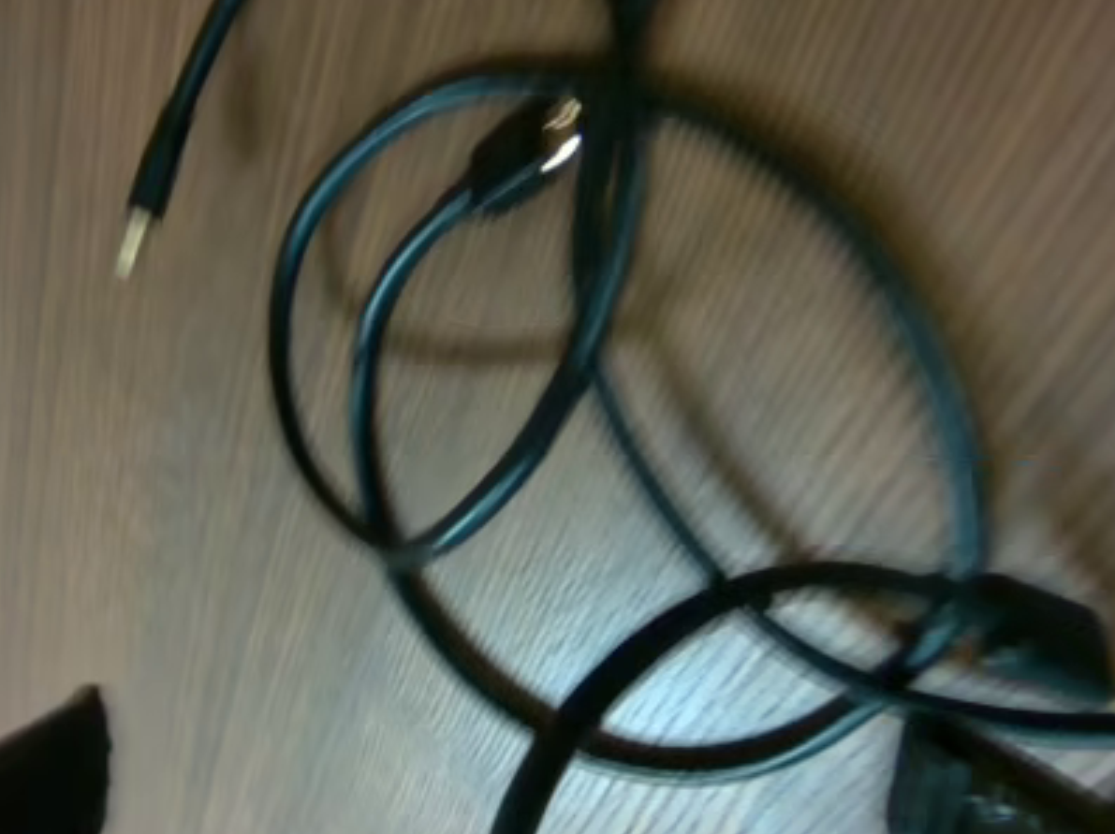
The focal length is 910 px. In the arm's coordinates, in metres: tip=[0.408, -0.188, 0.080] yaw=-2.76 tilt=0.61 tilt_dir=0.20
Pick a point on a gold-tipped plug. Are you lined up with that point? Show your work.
Gold-tipped plug: at (139, 223)
Where the gripper would land if it went straight down: (797, 484)
Error right in the image: about -0.190 m
Error up in the image: about 0.034 m
Image right, in the arm's axes = (cos(yaw), sin(yaw)) = (cos(-2.76), sin(-2.76)) = (-0.928, -0.372)
Image up, in the arm's axes = (-sin(yaw), cos(yaw)) = (0.372, -0.928)
Move = error right * image right + error up * image up = -0.190 * (-0.928, -0.372) + 0.034 * (0.372, -0.928) = (0.189, 0.039) m
Goal = tip + move = (0.408, -0.188) + (0.189, 0.039) = (0.597, -0.149) m
Distance to move = sqrt(0.189^2 + 0.039^2) = 0.193 m
Lined up (within 0.02 m)? 0.193 >= 0.02, so no
